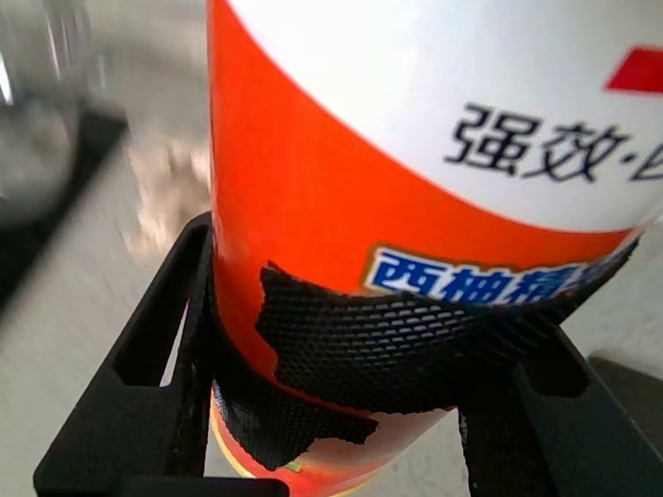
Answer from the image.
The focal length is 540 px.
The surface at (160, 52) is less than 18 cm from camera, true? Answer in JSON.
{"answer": false}
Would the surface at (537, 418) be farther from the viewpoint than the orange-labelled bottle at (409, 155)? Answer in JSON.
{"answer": true}
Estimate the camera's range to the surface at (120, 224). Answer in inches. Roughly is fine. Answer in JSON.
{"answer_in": 11}
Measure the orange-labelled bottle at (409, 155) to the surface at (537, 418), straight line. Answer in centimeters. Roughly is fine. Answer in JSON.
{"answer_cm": 5}
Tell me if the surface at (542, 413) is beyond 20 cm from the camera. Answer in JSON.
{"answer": false}
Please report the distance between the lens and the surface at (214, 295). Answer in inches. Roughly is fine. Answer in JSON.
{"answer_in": 4}
